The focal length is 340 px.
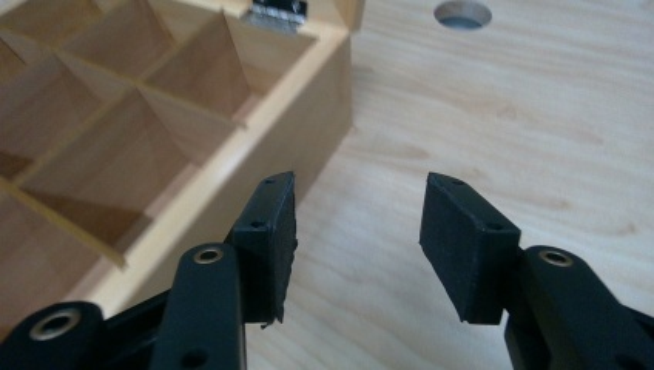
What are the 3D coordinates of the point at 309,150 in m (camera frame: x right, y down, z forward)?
(-0.010, -0.019, 0.190)

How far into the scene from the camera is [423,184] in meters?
0.208

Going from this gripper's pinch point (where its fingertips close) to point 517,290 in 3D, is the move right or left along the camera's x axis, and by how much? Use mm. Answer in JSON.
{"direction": "right", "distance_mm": 31}

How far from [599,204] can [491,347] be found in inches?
4.27

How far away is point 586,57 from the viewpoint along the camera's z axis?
0.844ft

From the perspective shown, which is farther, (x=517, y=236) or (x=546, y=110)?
(x=546, y=110)

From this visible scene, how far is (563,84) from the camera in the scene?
0.801 ft

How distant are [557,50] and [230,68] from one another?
0.253 meters

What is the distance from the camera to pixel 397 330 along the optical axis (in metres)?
0.164

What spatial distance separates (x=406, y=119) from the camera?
23.7 cm

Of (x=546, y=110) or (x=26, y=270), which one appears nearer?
(x=26, y=270)

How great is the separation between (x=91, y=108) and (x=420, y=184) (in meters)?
0.217

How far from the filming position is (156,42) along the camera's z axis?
0.239m

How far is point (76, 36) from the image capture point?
197mm

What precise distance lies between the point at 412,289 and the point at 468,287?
0.104m

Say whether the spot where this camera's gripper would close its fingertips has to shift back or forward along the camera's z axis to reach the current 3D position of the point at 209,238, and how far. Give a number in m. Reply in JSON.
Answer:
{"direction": "forward", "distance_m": 0.023}

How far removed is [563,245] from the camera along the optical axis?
180 mm

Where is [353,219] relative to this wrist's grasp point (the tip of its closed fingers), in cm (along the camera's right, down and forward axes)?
(0.7, 1.4, 8.6)

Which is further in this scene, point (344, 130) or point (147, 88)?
point (344, 130)

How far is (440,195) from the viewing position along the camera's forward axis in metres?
0.090

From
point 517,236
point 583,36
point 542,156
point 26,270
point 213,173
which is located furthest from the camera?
point 583,36

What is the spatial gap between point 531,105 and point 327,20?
15.8 centimetres

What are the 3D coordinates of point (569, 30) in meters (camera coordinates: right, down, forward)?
(0.202, -0.128, 0.276)

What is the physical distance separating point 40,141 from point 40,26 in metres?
0.097

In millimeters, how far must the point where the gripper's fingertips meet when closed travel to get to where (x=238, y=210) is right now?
56

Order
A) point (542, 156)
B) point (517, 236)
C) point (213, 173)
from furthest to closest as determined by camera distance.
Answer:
point (542, 156) > point (213, 173) > point (517, 236)

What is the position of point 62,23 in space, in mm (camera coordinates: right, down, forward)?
(-195, -119, 246)
